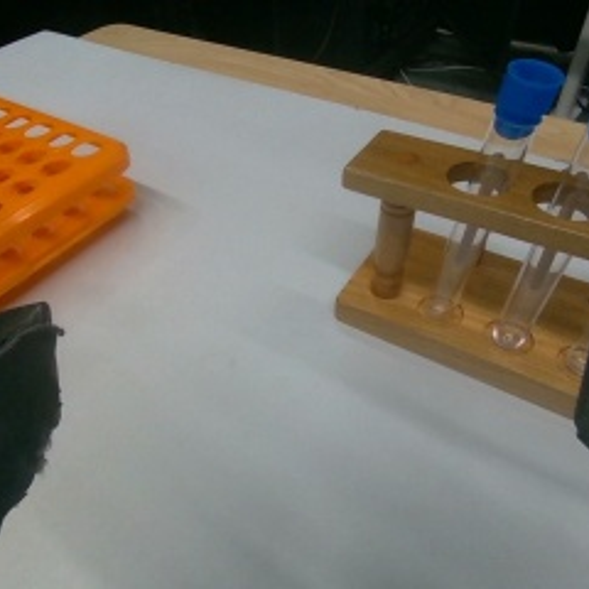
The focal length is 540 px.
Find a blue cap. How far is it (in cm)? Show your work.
Location: (531, 82)
Edges: (500, 87), (546, 110)
Apparent size = √((546 - 500)² + (110 - 87)²) = 51 px
True size ≈ 1.5 cm
Distance = focal length × true size / apparent size = 540 × 1.5 / 51 = 15.9 cm
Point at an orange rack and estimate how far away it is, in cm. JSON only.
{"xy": [25, 185], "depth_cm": 28.2}
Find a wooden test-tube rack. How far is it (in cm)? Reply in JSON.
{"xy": [406, 170], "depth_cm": 19.5}
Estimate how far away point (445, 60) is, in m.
1.91
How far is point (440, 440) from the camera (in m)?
0.21
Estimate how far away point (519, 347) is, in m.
0.22
